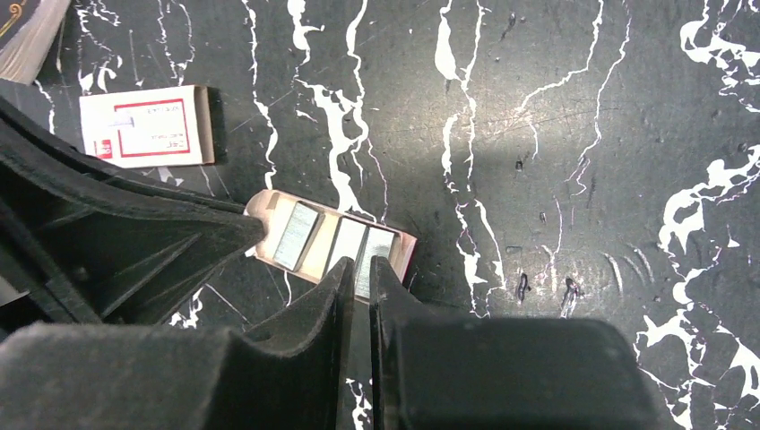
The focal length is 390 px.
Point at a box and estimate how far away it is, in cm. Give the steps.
Location: (146, 127)
Edges: (142, 91), (150, 166)
Size in the image = sqrt((150 - 142)**2 + (166 - 91)**2) = 75 px
Actual size ~ 3.8 cm
Depth = focal length * actual size / size in the image = 390 * 3.8 / 75 = 19.8 cm
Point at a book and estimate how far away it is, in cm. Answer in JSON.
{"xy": [27, 40], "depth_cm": 20.1}
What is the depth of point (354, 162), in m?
0.190
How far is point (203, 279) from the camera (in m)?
0.173
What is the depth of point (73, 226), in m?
0.124
